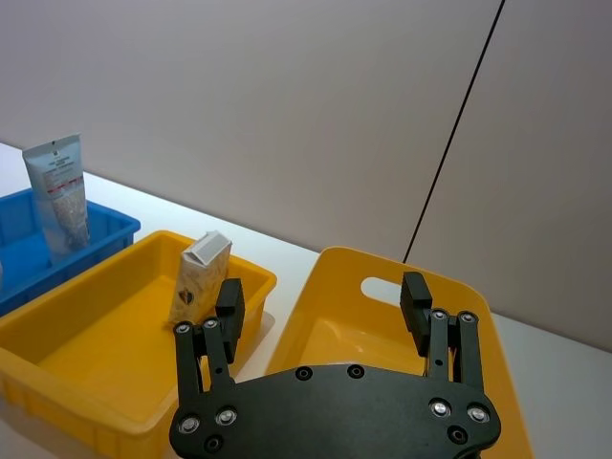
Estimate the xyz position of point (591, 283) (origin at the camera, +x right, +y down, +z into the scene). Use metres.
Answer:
(0.431, 0.083, 0.565)

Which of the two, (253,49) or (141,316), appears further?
(253,49)

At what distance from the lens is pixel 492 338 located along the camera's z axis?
38.4 centimetres

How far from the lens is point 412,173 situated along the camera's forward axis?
0.58m

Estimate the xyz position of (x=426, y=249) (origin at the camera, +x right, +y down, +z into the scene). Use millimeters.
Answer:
(198, 33, 629)

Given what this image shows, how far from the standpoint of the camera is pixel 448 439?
0.320ft

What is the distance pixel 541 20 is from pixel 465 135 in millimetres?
154

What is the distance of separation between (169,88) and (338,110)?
290mm

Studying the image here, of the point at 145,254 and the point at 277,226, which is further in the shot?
the point at 277,226

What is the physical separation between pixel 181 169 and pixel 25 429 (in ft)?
1.54

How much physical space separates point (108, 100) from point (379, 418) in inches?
29.16

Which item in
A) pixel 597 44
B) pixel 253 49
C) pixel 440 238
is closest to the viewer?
pixel 597 44

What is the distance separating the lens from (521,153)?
20.29 inches

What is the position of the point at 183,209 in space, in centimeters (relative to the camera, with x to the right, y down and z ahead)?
(-23.3, -3.6, 70.3)

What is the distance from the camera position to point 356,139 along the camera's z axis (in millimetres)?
578

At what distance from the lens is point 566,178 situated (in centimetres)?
50.9

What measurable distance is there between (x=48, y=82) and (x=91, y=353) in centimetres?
56.2

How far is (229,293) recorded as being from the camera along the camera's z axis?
0.556ft

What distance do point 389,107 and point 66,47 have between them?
566 mm

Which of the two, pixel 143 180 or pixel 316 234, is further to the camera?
pixel 143 180

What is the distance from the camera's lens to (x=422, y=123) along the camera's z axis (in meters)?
0.54

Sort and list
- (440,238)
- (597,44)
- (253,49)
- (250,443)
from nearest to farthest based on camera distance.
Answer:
(250,443) → (597,44) → (253,49) → (440,238)

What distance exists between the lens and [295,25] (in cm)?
52.9
